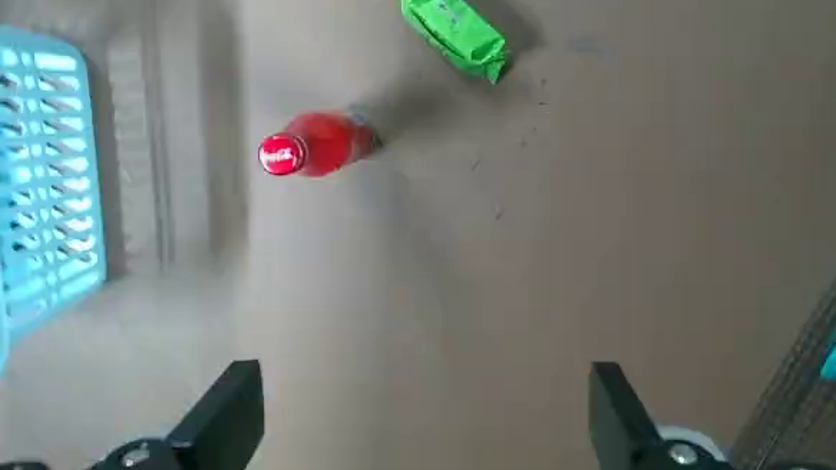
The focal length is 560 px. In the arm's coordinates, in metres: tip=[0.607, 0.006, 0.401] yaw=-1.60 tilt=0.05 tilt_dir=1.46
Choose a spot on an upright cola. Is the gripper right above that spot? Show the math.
Upright cola: pixel (307, 151)
Spot straight below the gripper: (473, 183)
Gap right in the image ~ -0.109 m
Gap up in the image ~ 0.044 m
Image right, in the arm's axes = (cos(yaw), sin(yaw)) = (cos(-1.60), sin(-1.60)) = (-0.029, -1.000)
Image up, in the arm's axes = (-sin(yaw), cos(yaw)) = (1.000, -0.029)
Move = gap right * image right + gap up * image up = -0.109 * (-0.029, -1.000) + 0.044 * (1.000, -0.029) = (0.047, 0.108) m
Target = tip + move = (0.607, 0.006) + (0.047, 0.108) = (0.654, 0.114) m
Distance to move = sqrt(0.047**2 + 0.108**2) = 0.118 m
Lined up (within 0.02 m)? 0.118 >= 0.02, so no
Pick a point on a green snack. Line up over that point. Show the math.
Green snack: pixel (453, 26)
Spot straight below the gripper: (473, 183)
Gap right in the image ~ -0.014 m
Gap up in the image ~ 0.144 m
Image right, in the arm's axes = (cos(yaw), sin(yaw)) = (cos(-1.60), sin(-1.60)) = (-0.029, -1.000)
Image up, in the arm's axes = (-sin(yaw), cos(yaw)) = (1.000, -0.029)
Move = gap right * image right + gap up * image up = -0.014 * (-0.029, -1.000) + 0.144 * (1.000, -0.029) = (0.144, 0.010) m
Target = tip + move = (0.607, 0.006) + (0.144, 0.010) = (0.751, 0.016) m
Distance to move = sqrt(0.144**2 + 0.010**2) = 0.144 m
Lined up before moving (within 0.02 m)? 0.144 >= 0.02, so no
